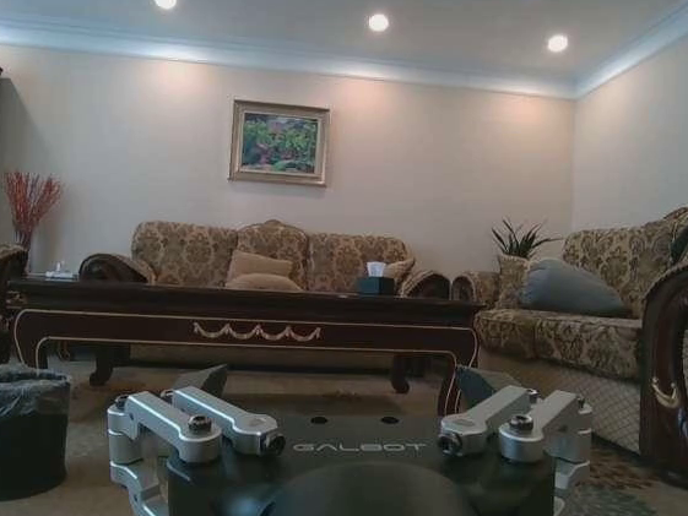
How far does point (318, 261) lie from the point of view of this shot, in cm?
Around 363.9cm.
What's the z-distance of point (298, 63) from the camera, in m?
It's 4.029m away.
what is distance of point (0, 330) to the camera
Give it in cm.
Close to 222.8cm.
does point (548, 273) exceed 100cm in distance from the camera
Yes
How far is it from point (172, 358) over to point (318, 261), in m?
I get 1.294m.
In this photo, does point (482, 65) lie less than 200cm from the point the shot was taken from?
No
